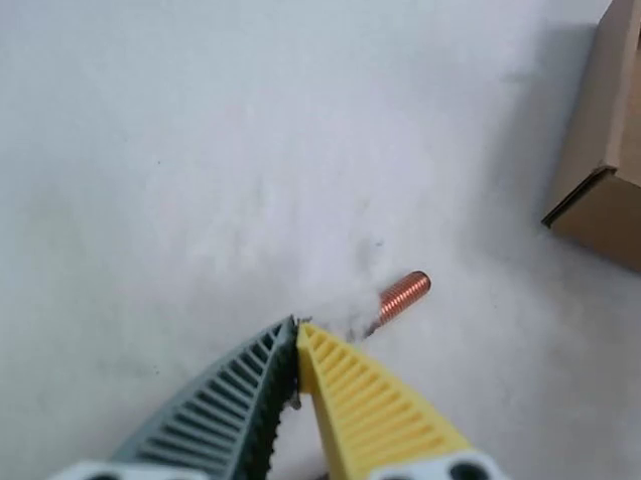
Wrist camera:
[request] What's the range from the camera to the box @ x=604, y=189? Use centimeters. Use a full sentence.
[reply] The z-distance from the camera to the box @ x=604, y=189 is 15.0cm.
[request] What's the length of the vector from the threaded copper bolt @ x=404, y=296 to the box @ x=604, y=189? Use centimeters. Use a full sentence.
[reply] distance from the threaded copper bolt @ x=404, y=296 to the box @ x=604, y=189 is roughly 7.4cm
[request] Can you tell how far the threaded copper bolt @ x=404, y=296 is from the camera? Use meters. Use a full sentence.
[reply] From where the picture was taken, the threaded copper bolt @ x=404, y=296 is about 0.160m away.
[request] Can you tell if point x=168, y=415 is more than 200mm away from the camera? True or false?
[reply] False
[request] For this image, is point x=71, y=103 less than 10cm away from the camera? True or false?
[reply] False
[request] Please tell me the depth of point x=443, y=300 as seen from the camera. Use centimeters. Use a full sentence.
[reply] Point x=443, y=300 lies at roughly 16.6cm from the camera.
